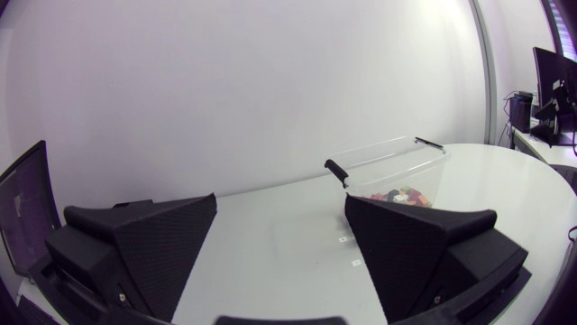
**Question:** the spot at pixel x=314, y=161 vs the spot at pixel x=310, y=307, which is further away
Return JSON.
**Answer:** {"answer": "spot at pixel x=314, y=161"}

**Question:** Of the spot at pixel x=260, y=287 and the spot at pixel x=302, y=218, which lies nearer to the camera? Return JSON.
**Answer:** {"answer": "spot at pixel x=260, y=287"}

**Question:** For this image, determine the depth of the spot at pixel x=288, y=208. [millimetres] Return JSON.
**Answer:** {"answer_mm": 628}

**Question:** What's the camera depth reading for the spot at pixel x=202, y=303? [millimetres] Return JSON.
**Answer:** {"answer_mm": 308}

**Question:** So how far away from us is the spot at pixel x=304, y=146 in this picture? [millimetres] Return JSON.
**Answer:** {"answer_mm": 782}

